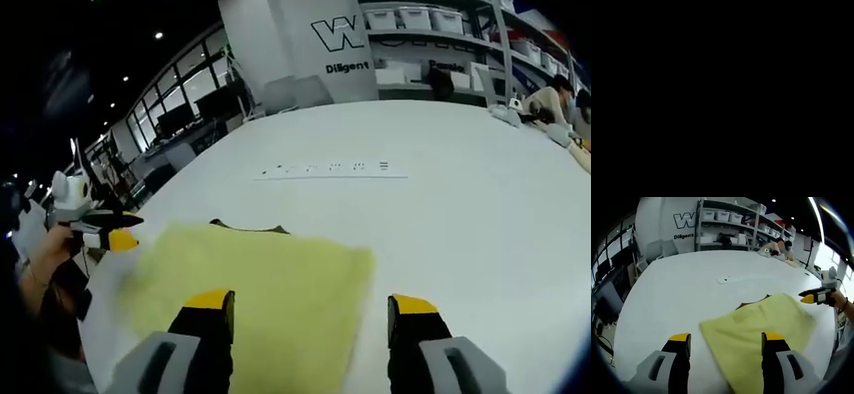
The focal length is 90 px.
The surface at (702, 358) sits 130 millimetres from the camera.
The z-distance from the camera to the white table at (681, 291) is 274 millimetres.
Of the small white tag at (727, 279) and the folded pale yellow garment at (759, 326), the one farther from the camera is the small white tag.
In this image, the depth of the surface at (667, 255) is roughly 1301 millimetres.
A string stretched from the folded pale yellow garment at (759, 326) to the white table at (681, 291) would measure 263 millimetres.
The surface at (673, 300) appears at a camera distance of 238 millimetres.
